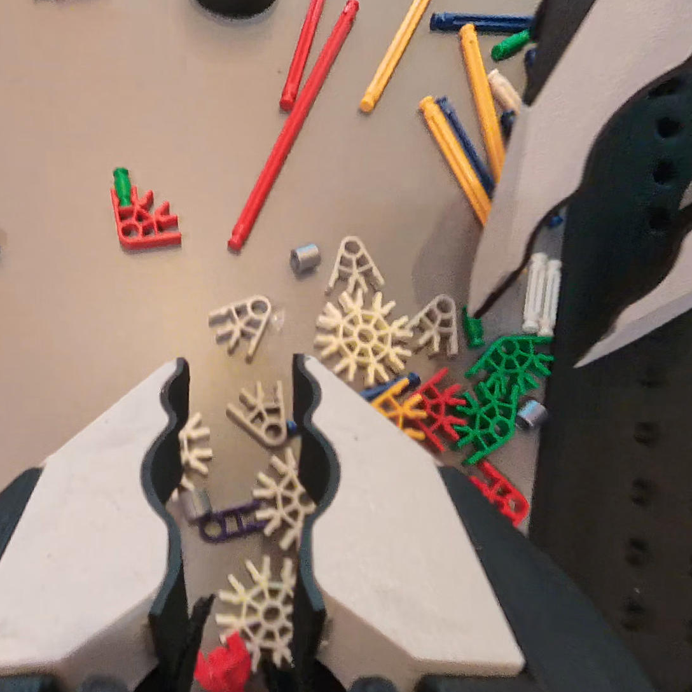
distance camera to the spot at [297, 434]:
0.188 m
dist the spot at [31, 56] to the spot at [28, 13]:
0.021 m
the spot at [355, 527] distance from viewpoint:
0.079 m
